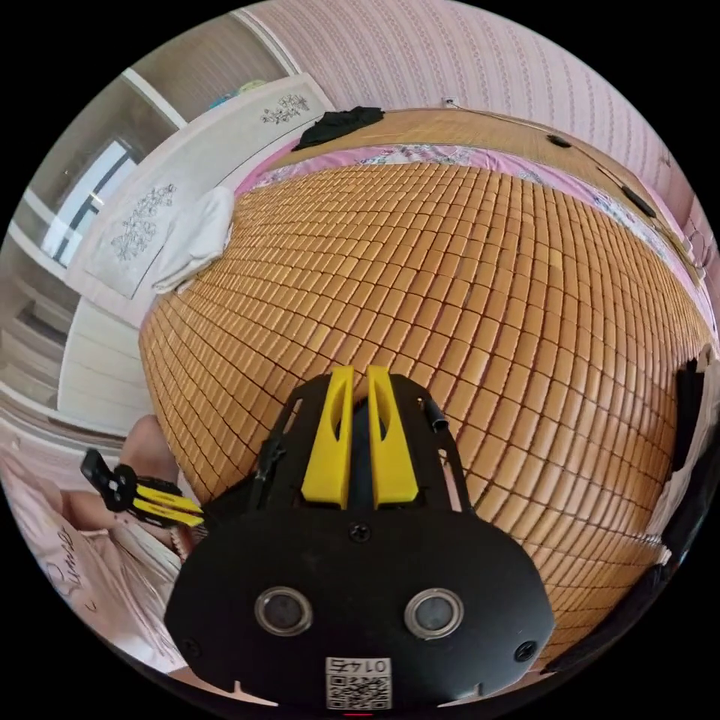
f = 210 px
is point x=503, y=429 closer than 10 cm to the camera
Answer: no
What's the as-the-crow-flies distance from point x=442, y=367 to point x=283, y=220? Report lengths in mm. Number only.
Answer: 482
